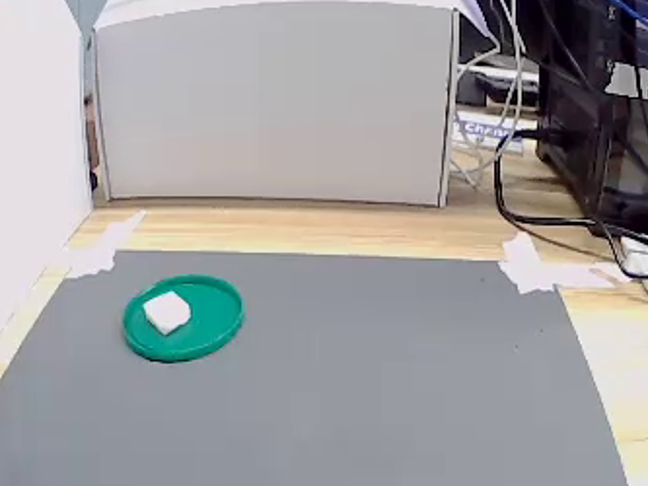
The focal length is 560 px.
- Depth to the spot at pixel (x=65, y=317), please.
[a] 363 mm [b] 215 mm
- [a] 363 mm
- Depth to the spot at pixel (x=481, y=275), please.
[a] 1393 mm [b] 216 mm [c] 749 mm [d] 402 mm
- [d] 402 mm
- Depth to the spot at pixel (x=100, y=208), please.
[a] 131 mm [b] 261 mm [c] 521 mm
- [c] 521 mm
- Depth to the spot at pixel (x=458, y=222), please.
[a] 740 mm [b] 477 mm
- [b] 477 mm
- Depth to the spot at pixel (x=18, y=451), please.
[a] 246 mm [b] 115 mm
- [a] 246 mm
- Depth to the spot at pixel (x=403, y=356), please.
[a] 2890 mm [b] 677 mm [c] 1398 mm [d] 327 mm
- [d] 327 mm
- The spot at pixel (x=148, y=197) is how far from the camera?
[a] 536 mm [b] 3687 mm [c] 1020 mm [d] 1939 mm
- [a] 536 mm
